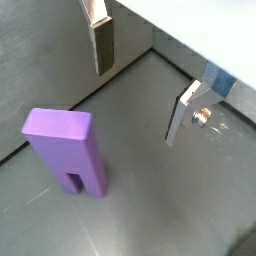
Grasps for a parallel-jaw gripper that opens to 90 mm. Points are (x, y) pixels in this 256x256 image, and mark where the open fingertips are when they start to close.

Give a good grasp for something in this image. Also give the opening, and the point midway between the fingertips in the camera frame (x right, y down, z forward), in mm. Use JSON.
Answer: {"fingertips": [[26, 155], [111, 142]], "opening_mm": 82, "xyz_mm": [-53, 14, 149]}

